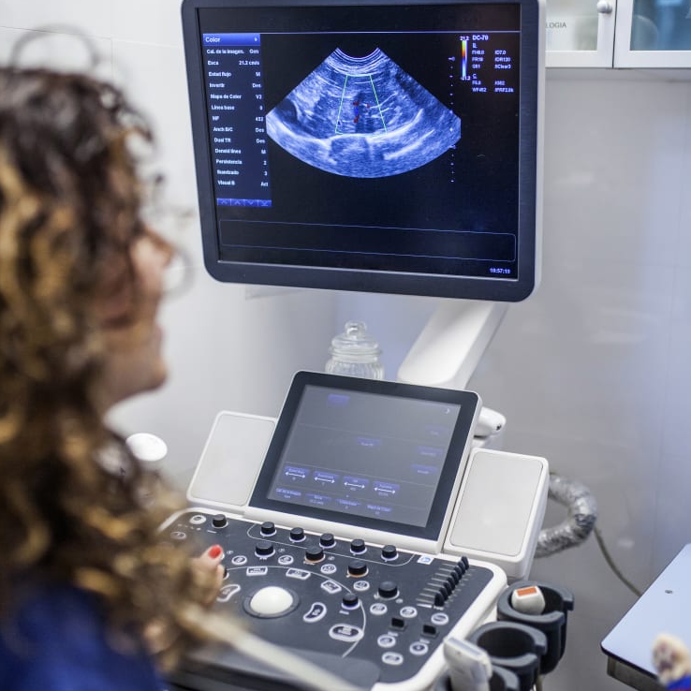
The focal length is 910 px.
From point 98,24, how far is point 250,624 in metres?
0.88

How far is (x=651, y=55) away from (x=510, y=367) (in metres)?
0.67

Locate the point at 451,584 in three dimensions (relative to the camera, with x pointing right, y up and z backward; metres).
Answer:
(0.13, -0.28, -1.07)

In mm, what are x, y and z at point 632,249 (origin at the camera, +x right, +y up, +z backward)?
(525, 175, -1658)

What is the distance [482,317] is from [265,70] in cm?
48

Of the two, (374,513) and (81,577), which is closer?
(81,577)

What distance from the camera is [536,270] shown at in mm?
1203

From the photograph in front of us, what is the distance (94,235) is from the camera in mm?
616

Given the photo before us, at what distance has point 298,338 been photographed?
186cm

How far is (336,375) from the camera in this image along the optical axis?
135cm

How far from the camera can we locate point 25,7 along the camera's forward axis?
1204 mm

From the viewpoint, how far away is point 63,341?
23.0 inches

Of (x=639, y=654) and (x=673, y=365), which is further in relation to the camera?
(x=673, y=365)

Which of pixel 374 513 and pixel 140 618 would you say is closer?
pixel 140 618

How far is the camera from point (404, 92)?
47.8 inches

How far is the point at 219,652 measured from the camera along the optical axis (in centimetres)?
94

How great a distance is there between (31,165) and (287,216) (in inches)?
29.7

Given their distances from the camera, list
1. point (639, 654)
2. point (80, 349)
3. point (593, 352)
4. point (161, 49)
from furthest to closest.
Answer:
1. point (593, 352)
2. point (161, 49)
3. point (639, 654)
4. point (80, 349)

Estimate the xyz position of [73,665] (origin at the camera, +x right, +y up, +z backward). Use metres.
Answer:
(-0.18, -0.21, -0.60)

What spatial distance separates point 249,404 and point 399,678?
89cm

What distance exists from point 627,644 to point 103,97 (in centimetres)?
96

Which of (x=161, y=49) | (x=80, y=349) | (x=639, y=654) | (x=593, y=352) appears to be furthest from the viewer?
(x=593, y=352)

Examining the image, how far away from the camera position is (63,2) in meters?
1.26
